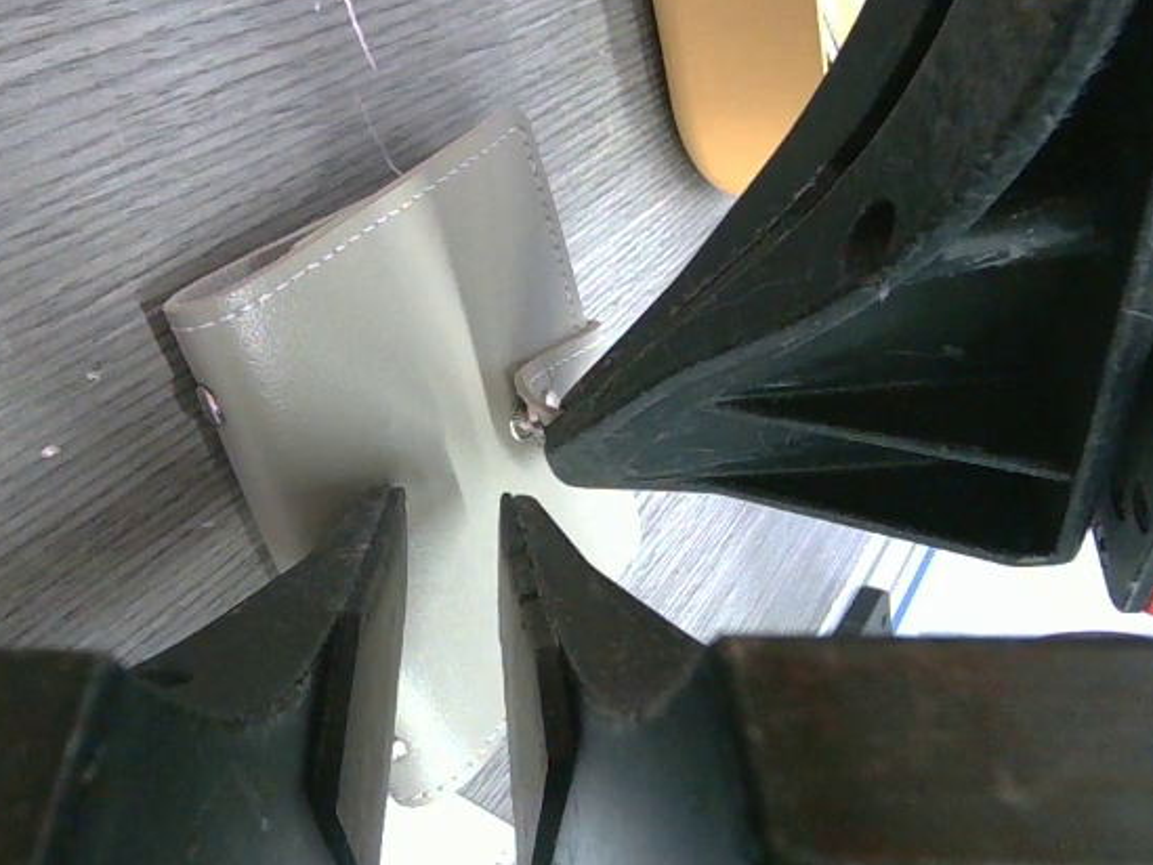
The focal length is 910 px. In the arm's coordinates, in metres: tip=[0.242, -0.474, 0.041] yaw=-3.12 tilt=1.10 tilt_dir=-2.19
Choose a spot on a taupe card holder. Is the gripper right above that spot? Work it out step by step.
Taupe card holder: pixel (372, 332)
Where the gripper would land: (420, 504)
Error right in the image ≈ -0.012 m
Error up in the image ≈ 0.029 m
Image right, in the arm's axes = (cos(yaw), sin(yaw)) = (cos(-3.12), sin(-3.12)) = (-1.000, -0.022)
Image up, in the arm's axes = (-sin(yaw), cos(yaw)) = (0.022, -1.000)
Move = error right × image right + error up × image up = -0.012 × (-1.000, -0.022) + 0.029 × (0.022, -1.000) = (0.013, -0.029) m
New position = tip + move = (0.242, -0.474) + (0.013, -0.029) = (0.255, -0.503) m
Distance to move = √(0.013² + (-0.029)²) = 0.032 m
Lined up (within 0.02 m)? 0.032 ≥ 0.02, so no
